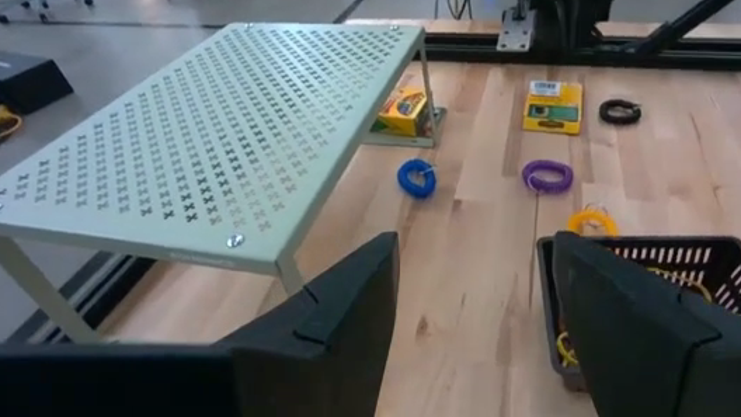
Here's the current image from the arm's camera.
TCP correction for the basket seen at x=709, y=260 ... 20.4 cm right / 13.4 cm down.
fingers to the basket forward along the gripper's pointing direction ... 21.4 cm.
